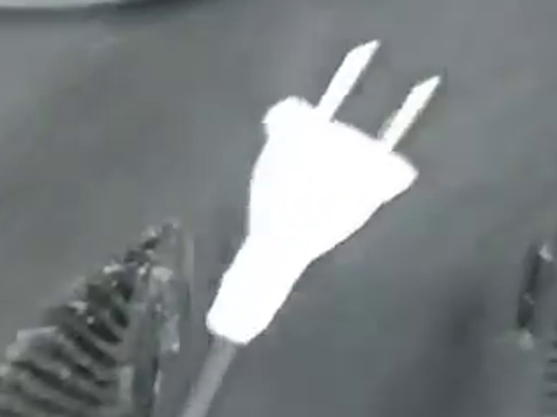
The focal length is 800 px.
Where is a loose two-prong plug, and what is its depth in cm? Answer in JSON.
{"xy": [314, 178], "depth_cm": 13.5}
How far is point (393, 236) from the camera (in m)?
0.140
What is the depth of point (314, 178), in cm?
13.5
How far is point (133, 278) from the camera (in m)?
0.112
